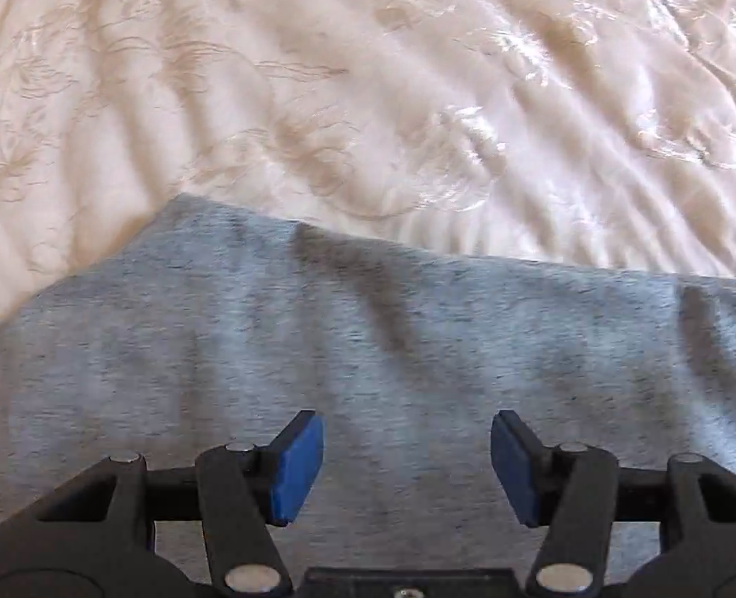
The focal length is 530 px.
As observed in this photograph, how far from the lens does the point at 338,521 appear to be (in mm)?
190

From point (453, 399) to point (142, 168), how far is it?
7.64 inches

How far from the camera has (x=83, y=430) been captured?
196 mm

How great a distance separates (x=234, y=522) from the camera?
0.247 ft

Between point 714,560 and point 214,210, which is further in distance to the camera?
point 214,210

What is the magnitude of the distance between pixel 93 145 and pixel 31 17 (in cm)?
23.2

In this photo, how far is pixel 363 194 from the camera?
24.4 cm

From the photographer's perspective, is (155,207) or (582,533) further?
(155,207)

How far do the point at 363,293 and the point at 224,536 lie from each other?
0.151 m

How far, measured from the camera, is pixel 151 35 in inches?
12.16

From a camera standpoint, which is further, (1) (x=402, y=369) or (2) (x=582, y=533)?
(1) (x=402, y=369)

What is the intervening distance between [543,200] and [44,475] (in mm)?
258

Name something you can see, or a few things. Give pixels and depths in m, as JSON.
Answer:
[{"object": "grey pants", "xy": [406, 348], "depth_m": 0.208}, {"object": "bed", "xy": [406, 51], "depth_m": 0.278}]

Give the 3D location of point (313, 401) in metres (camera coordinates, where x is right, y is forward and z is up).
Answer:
(-0.022, 0.203, -0.040)

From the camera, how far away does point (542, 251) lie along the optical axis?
0.224 metres

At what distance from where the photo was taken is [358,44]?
0.931ft

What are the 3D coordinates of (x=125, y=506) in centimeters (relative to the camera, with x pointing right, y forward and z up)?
(-4.1, 7.7, -3.4)

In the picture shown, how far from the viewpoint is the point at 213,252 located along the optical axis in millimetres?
221
